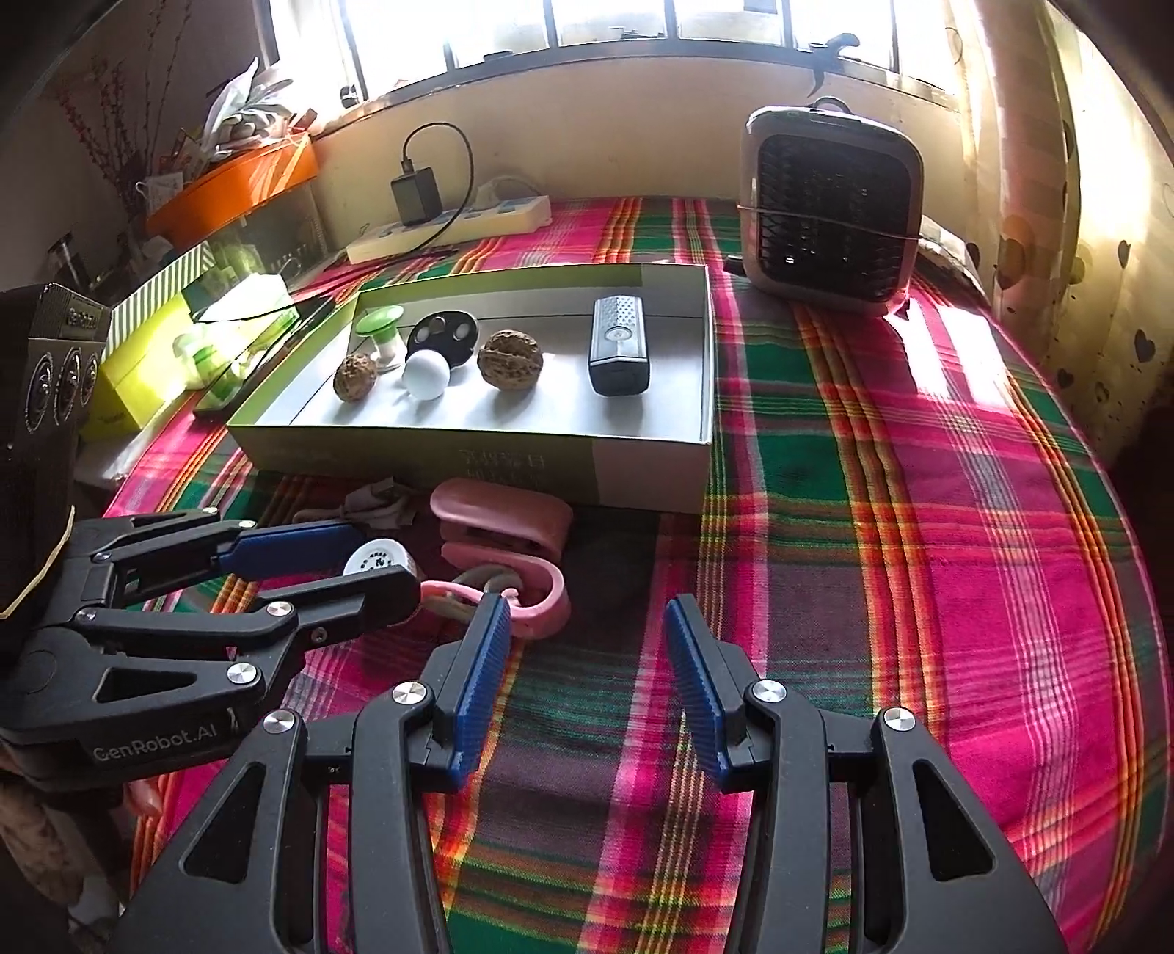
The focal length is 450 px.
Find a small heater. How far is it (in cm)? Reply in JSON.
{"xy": [833, 187], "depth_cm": 18.4}
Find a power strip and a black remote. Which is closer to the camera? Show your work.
Power strip: at (519, 216), depth ≈ 39.5 cm
Black remote: at (617, 362), depth ≈ 19.0 cm
Comparison: 19.0 < 39.5
Closer: black remote
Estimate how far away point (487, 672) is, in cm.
9.1
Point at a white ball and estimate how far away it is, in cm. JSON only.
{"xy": [425, 372], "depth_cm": 21.3}
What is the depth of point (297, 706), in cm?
12.6
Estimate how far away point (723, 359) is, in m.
0.221
